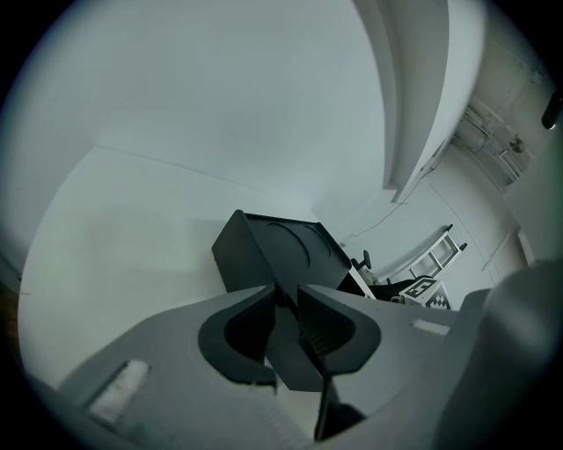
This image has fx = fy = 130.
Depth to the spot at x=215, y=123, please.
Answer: approx. 20.1 cm
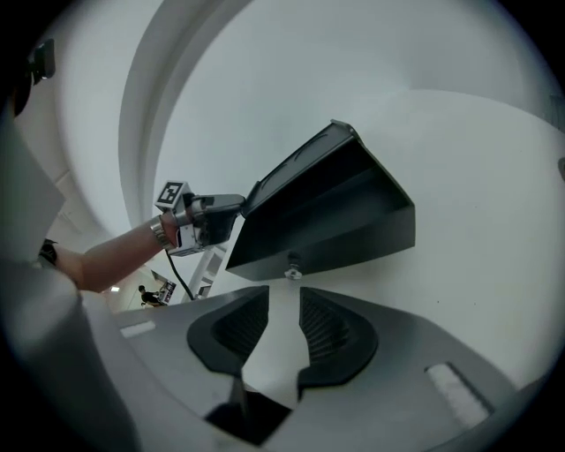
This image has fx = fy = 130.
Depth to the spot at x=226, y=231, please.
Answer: approx. 28.4 cm
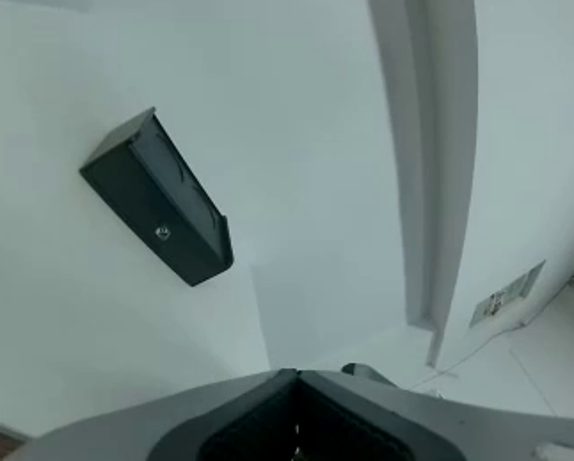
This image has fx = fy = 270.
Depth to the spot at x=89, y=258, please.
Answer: approx. 24.1 cm
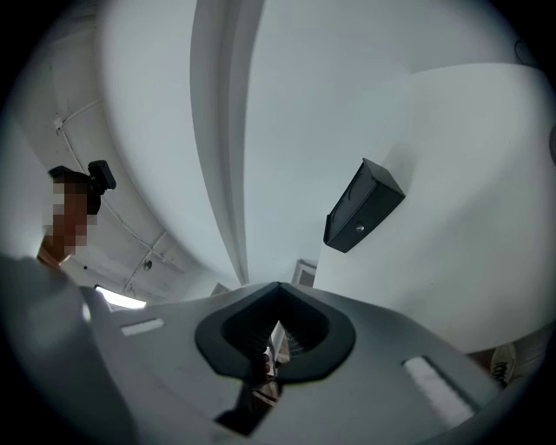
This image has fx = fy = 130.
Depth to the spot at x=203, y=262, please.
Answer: approx. 241.8 cm
